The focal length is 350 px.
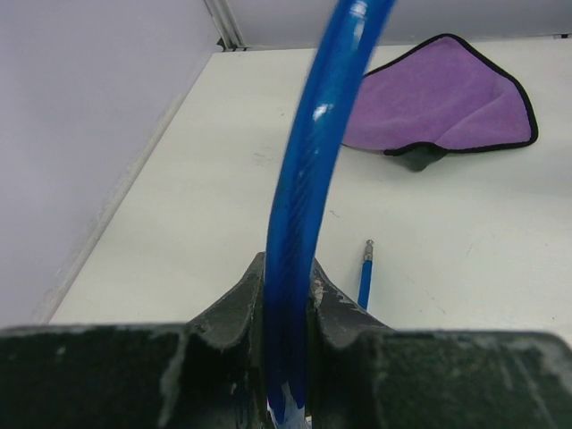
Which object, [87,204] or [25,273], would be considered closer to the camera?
[25,273]

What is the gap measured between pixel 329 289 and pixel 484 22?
0.71m

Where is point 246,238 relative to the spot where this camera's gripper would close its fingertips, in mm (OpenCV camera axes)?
(-64, 17, 366)

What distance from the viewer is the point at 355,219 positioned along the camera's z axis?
481mm

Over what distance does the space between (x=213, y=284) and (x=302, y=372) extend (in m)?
0.42

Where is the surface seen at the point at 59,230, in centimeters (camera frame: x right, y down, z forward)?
(-36.5, 2.6, 54.3)

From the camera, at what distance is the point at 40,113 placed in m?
0.49

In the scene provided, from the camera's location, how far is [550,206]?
416mm

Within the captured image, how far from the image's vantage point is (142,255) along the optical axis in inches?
21.83

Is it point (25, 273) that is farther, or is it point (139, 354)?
point (25, 273)

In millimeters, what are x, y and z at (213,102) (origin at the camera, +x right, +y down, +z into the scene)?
(-158, -225, 703)

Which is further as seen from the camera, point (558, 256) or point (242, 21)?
point (242, 21)

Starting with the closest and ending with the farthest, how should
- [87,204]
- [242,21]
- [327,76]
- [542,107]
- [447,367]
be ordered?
[447,367], [327,76], [542,107], [87,204], [242,21]

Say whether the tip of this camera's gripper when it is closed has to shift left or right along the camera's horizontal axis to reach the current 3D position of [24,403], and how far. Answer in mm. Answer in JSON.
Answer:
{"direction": "left", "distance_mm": 21}

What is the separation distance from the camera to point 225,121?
0.66 m

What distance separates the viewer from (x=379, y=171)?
1.671 ft

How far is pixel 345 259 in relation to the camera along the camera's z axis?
1.496 feet

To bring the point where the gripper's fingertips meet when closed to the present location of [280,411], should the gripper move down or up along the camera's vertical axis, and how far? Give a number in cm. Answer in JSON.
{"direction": "down", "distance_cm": 3.8}

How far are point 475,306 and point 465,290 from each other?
2.0cm

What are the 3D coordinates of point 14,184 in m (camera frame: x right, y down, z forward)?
(-0.383, -0.040, 0.477)

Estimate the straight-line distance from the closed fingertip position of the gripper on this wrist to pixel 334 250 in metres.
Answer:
0.33

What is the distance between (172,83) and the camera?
2.313 ft

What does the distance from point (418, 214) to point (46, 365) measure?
0.47 metres

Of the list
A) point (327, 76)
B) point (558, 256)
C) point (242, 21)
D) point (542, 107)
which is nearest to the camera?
point (327, 76)

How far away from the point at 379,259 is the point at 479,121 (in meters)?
0.24

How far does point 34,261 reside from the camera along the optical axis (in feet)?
1.69

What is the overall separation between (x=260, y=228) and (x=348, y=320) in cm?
44.3
